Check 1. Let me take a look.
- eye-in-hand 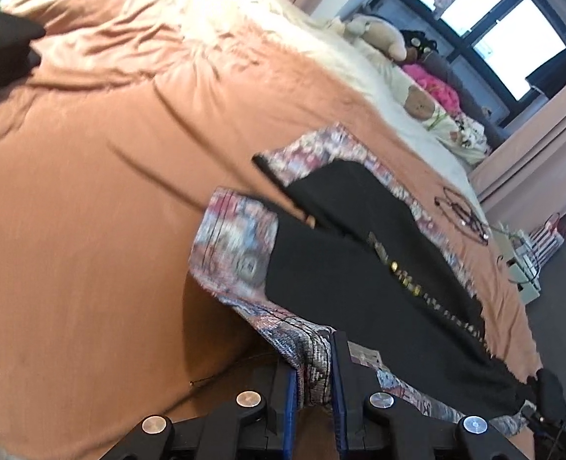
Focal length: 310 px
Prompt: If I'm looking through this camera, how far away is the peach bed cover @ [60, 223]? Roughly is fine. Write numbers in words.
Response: twenty centimetres

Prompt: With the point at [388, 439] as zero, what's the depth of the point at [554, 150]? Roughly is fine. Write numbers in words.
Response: one hundred nine centimetres

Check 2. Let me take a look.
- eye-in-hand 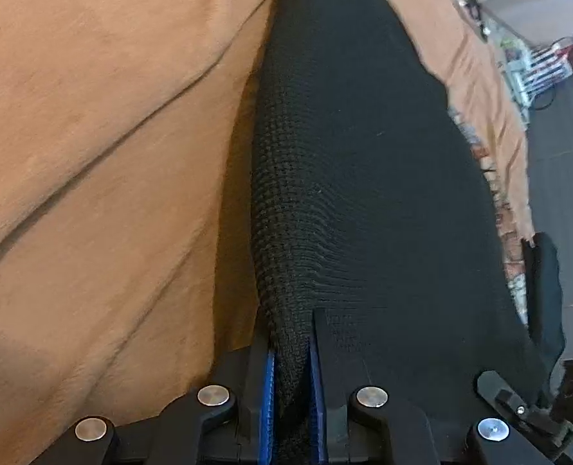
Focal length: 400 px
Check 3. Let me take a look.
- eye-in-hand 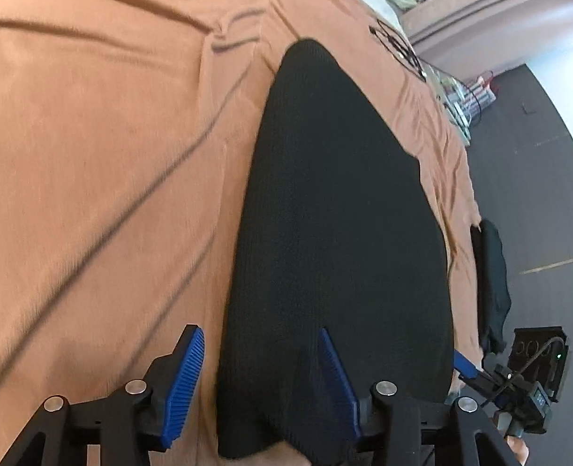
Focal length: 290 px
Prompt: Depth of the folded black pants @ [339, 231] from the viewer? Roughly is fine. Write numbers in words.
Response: nineteen centimetres

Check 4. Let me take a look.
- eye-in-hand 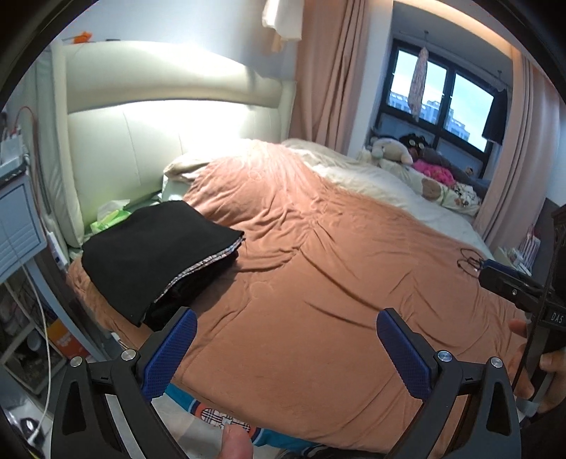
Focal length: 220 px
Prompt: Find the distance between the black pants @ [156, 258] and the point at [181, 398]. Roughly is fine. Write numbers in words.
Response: thirty-one centimetres

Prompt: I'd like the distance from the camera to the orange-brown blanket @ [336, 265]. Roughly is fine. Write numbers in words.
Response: fifty-seven centimetres

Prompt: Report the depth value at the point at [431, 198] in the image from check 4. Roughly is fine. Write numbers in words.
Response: one hundred thirty-nine centimetres

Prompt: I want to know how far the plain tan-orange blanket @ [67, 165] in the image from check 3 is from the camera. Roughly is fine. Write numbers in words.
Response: ten centimetres

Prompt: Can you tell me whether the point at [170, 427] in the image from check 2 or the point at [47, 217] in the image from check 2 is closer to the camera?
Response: the point at [170, 427] in the image from check 2

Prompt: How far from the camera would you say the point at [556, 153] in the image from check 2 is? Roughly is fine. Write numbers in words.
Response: one hundred forty-one centimetres

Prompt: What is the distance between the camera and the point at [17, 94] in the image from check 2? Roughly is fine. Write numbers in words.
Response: nine centimetres

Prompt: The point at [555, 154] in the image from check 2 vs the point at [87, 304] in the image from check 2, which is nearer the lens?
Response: the point at [87, 304] in the image from check 2

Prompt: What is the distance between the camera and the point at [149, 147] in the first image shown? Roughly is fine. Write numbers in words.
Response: thirty centimetres

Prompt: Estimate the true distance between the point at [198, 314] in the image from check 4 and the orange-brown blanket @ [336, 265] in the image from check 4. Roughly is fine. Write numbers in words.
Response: thirty-seven centimetres

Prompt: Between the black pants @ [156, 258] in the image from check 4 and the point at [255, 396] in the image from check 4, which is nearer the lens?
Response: the point at [255, 396] in the image from check 4

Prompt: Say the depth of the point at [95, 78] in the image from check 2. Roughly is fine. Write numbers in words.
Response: eleven centimetres

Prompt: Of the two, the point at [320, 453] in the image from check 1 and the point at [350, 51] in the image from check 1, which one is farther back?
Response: the point at [350, 51] in the image from check 1

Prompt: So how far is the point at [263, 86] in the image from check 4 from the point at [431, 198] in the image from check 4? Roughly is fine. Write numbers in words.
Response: one hundred forty-six centimetres

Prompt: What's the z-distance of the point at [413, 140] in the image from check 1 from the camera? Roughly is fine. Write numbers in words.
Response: one hundred one centimetres

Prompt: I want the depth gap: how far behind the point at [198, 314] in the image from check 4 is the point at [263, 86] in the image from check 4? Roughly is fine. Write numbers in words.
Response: seventy-four centimetres

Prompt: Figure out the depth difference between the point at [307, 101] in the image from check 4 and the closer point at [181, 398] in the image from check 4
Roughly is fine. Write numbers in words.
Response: one hundred five centimetres

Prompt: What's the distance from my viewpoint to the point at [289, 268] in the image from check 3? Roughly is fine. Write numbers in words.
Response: fifteen centimetres

